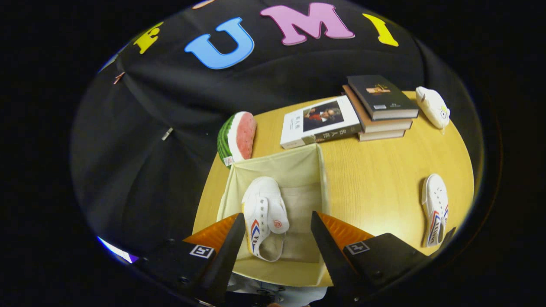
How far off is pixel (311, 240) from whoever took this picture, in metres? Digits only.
0.279
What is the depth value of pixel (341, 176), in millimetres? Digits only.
352
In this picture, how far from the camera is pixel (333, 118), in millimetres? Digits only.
404
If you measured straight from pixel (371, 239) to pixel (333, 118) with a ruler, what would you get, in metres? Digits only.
0.412
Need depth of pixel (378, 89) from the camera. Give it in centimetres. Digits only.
32.6
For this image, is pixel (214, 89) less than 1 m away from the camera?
Yes
